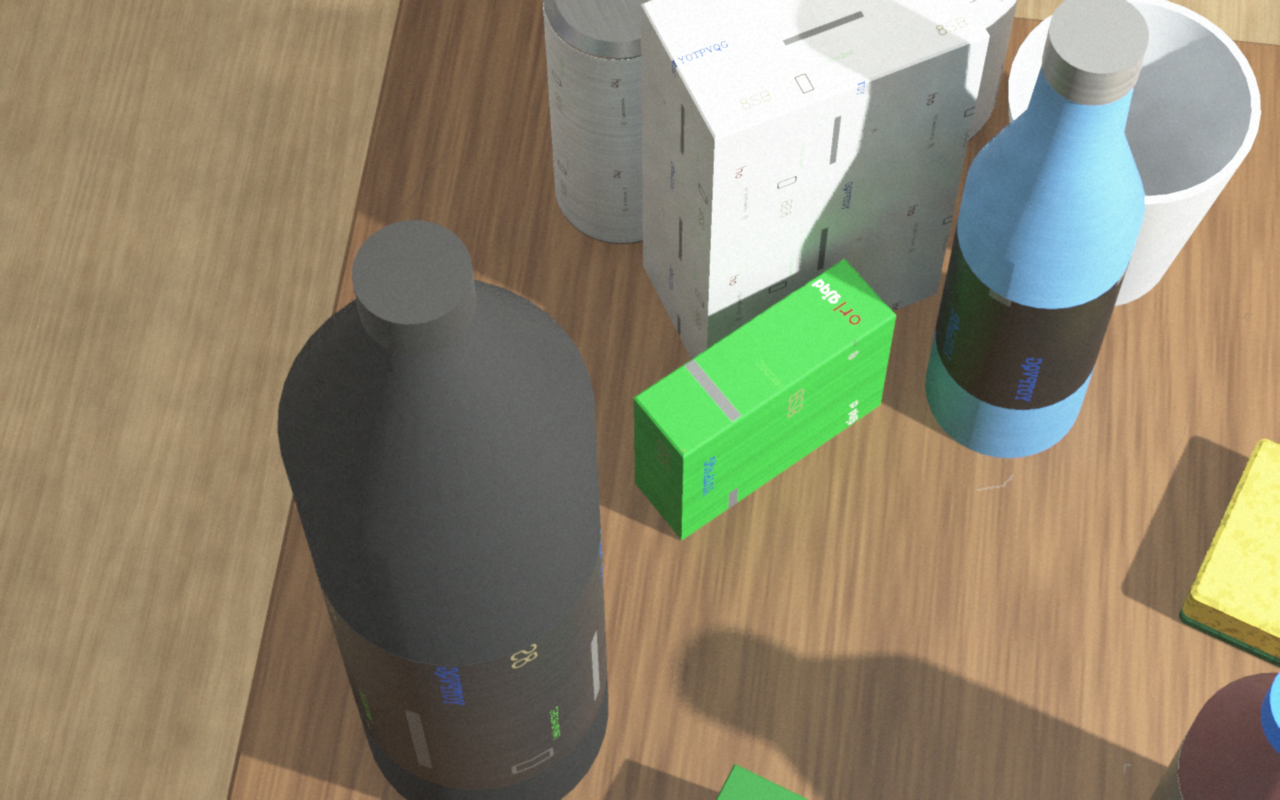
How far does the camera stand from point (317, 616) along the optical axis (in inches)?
36.00

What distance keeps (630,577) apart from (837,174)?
172 mm

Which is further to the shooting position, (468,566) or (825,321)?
(825,321)

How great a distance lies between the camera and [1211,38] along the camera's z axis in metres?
0.914

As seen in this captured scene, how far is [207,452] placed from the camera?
5.935 feet

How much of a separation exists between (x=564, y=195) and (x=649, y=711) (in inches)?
8.19

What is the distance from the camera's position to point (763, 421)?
887 millimetres

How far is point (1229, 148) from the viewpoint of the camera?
0.915 metres

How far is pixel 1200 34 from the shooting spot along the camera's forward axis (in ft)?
3.008

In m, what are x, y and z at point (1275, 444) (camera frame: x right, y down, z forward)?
(0.233, 0.016, 0.916)

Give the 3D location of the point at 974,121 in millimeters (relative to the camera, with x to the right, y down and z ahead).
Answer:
(133, -111, 992)

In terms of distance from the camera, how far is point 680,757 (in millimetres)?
889

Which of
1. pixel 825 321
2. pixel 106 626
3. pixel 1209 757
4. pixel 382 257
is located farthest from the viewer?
pixel 106 626

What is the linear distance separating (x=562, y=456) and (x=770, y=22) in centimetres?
21.4

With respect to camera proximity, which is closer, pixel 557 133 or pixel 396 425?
pixel 396 425

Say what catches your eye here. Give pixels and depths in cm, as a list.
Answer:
- box [761,398]: 87.4 cm

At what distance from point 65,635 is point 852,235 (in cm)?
99.4

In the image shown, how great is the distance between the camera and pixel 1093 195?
0.799 m
